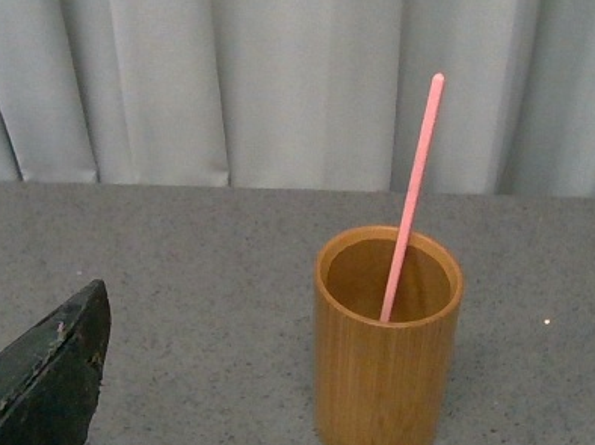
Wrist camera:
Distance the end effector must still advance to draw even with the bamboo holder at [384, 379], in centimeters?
The bamboo holder at [384, 379] is 14.2 centimeters ahead.
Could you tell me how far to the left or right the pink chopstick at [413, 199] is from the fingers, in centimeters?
Close to 6.0 centimeters to the right.
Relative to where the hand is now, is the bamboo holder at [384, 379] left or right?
Should be right.
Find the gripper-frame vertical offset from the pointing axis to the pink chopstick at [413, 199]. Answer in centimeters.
Go 12.5 centimeters down.
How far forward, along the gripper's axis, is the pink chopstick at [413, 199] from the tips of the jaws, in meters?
Close to 0.217 meters.
